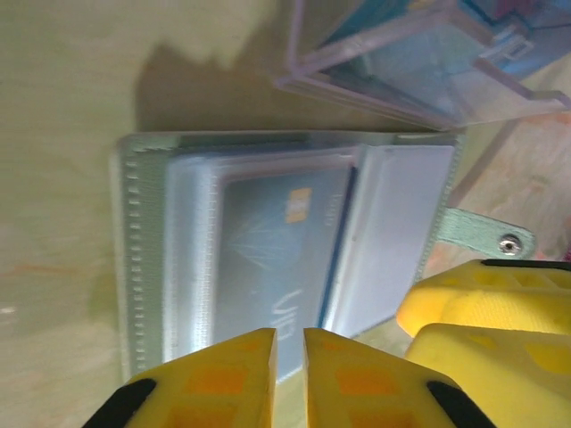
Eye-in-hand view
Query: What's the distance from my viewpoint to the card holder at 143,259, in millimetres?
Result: 93 millimetres
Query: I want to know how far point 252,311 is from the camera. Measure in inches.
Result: 4.3 inches
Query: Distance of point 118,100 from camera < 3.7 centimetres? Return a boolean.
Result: false
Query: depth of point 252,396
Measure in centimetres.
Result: 6.0 centimetres
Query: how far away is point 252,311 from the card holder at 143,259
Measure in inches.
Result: 1.5 inches
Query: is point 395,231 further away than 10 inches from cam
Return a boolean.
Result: false
